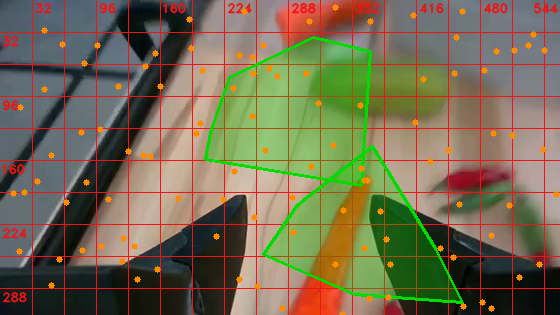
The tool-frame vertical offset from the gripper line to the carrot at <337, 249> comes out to 7.4cm down.
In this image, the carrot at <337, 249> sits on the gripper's right.
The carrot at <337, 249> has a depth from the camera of 20.2cm.
